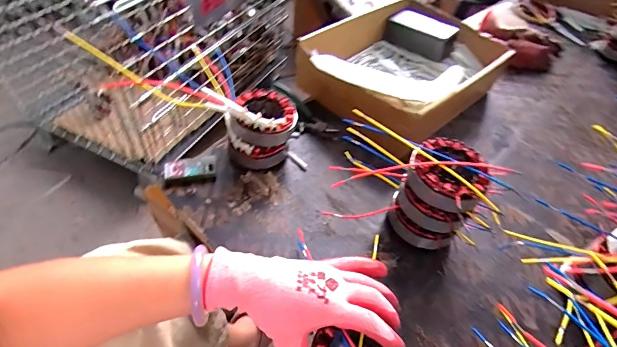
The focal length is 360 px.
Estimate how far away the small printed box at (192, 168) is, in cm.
49.9
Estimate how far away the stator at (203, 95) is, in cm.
47.9
